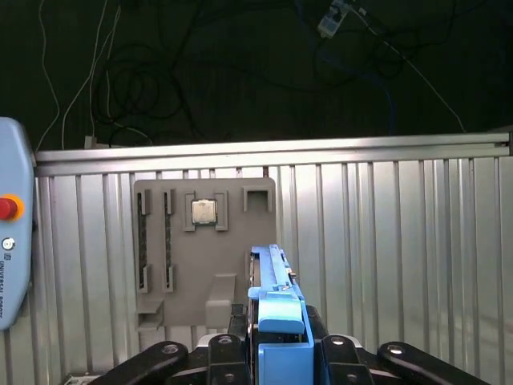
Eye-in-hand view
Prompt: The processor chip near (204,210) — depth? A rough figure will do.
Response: Roughly 45 cm.

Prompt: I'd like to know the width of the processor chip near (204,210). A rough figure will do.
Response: Roughly 4 cm.

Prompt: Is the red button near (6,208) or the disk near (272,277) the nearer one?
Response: The disk.

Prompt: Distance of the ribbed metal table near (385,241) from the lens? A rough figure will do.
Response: Roughly 49 cm.

